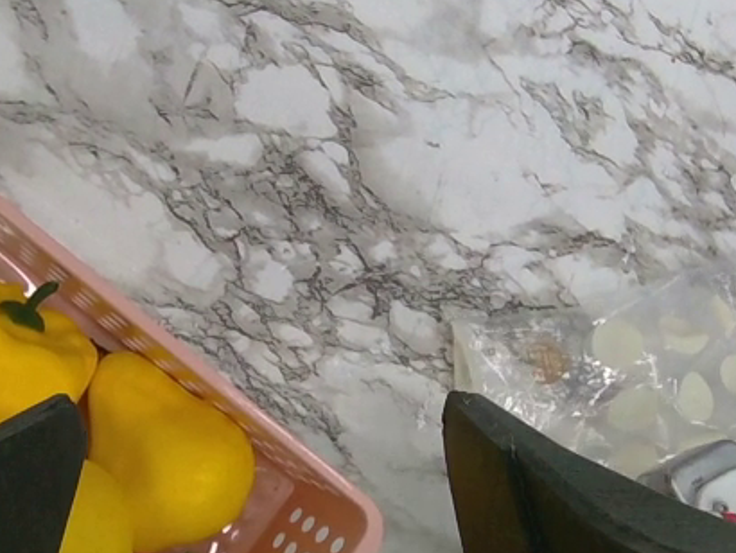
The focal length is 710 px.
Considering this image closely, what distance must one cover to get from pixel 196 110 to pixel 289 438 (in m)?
0.182

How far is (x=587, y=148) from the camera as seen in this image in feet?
1.568

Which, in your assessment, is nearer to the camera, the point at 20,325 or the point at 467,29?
the point at 20,325

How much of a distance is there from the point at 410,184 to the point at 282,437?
0.189 meters

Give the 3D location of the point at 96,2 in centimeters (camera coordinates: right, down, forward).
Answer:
(-13.6, -13.7, 34.6)

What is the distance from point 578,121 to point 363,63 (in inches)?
6.08

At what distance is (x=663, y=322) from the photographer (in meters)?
0.497

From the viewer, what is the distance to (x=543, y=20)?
1.538 feet

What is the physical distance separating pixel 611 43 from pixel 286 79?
23.5 cm

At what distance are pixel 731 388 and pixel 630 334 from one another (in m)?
0.101

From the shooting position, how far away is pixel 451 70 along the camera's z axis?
1.429 feet

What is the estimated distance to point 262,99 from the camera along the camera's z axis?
0.381 meters

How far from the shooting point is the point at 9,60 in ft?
1.069

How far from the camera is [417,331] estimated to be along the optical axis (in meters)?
0.412

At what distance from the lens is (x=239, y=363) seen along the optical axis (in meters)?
0.365

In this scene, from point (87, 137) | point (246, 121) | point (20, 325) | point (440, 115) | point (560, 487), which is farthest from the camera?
point (440, 115)

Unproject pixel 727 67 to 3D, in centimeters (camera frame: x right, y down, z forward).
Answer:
(25.7, -14.9, 54.0)

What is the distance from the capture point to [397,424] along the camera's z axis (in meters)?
0.403

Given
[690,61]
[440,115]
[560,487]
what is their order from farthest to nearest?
1. [690,61]
2. [440,115]
3. [560,487]

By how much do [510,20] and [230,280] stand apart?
0.803 feet

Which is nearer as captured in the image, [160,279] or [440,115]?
[160,279]

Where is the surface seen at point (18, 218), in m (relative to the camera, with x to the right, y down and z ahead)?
(-0.128, -0.022, 0.247)
